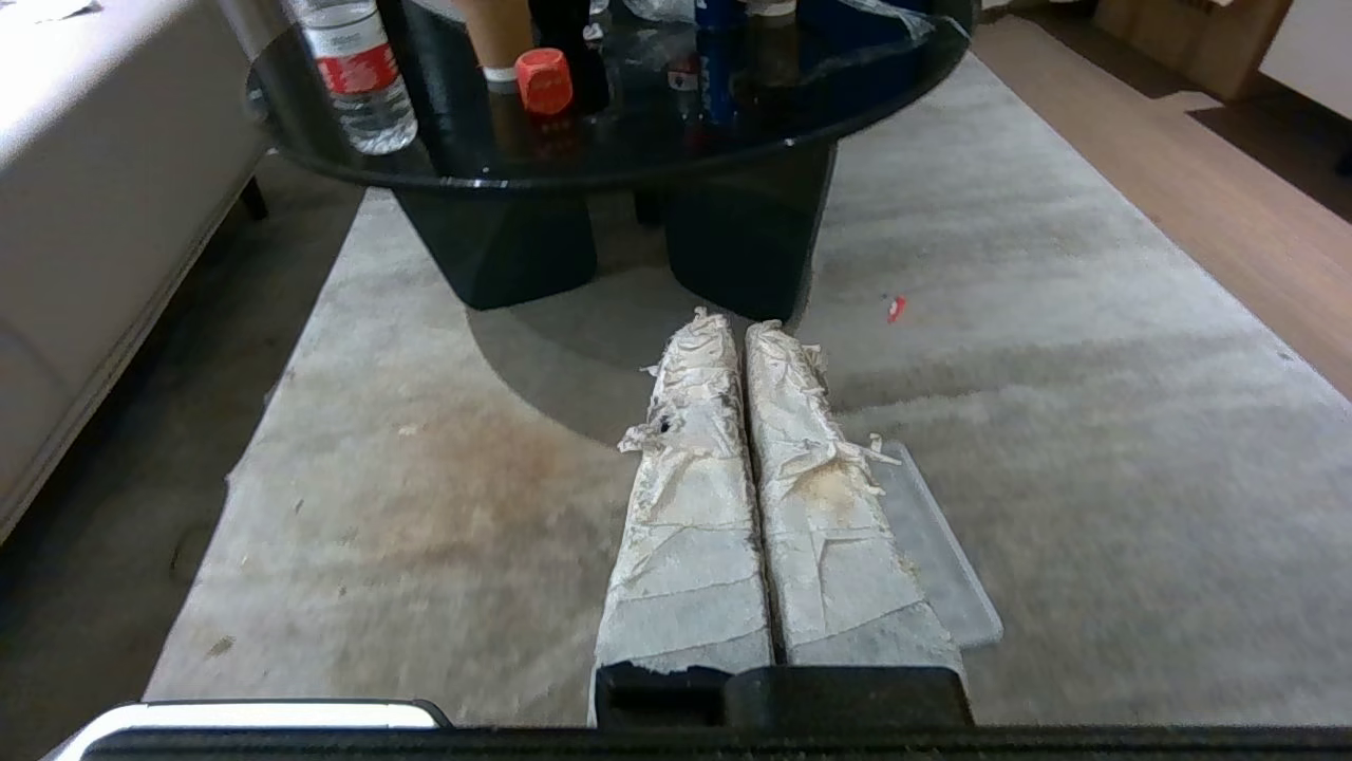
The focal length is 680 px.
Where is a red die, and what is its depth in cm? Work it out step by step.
Pixel: (543, 80)
Endpoints: (518, 88), (570, 77)
Size in the image = √((570 − 518)² + (88 − 77)²) = 53 px
Physical size ≈ 5.3 cm
Distance from the camera = focal length × physical size / size in the image = 680 × 5.3 / 53 = 68.0 cm
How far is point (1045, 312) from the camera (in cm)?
107.6
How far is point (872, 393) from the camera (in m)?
0.980
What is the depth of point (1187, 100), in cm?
154.3
